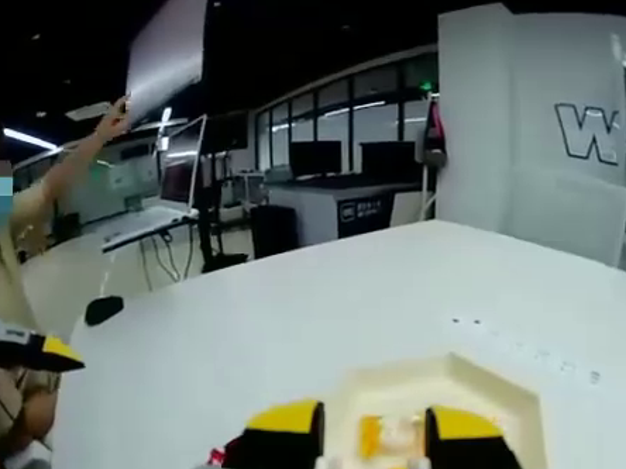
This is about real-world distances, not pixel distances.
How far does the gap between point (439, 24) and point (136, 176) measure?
542.3 centimetres

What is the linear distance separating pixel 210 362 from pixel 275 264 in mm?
362

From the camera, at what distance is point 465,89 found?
6.784 feet

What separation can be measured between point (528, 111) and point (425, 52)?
56.16 inches

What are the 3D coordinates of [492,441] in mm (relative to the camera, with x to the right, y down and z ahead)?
(53, 64, 62)

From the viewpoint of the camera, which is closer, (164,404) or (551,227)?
(164,404)

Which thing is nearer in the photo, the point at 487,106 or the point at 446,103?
the point at 487,106

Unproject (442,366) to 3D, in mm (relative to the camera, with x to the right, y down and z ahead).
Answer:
(136, 143, 273)

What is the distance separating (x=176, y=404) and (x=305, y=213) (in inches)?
89.51

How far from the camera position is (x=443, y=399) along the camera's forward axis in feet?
0.801

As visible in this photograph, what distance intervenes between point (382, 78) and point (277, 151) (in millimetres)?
2533

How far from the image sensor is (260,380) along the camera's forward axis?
312mm

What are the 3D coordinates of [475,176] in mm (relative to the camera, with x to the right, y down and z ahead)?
(1321, -519, 2159)

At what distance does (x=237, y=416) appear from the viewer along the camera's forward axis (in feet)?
0.850

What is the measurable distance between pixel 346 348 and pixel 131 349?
1.092ft

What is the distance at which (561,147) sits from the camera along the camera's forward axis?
5.382ft

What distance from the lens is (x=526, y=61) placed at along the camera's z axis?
1.657m

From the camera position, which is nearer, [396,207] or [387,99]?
[396,207]

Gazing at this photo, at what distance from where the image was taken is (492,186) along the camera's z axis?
2.051 metres

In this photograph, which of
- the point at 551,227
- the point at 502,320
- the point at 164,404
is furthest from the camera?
the point at 551,227

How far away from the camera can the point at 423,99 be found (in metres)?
3.037

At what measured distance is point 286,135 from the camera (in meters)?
5.105

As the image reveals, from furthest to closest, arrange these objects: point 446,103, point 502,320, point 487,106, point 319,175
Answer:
1. point 319,175
2. point 446,103
3. point 487,106
4. point 502,320
